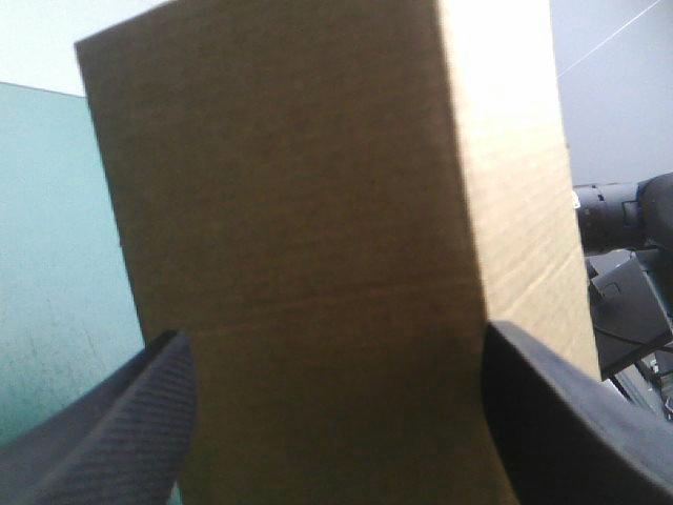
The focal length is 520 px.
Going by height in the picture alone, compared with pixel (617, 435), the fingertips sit higher.
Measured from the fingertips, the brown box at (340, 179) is 0.04 metres away.
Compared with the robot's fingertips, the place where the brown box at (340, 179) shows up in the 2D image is higher.
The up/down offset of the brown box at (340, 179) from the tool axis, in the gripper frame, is 0.04 metres up.
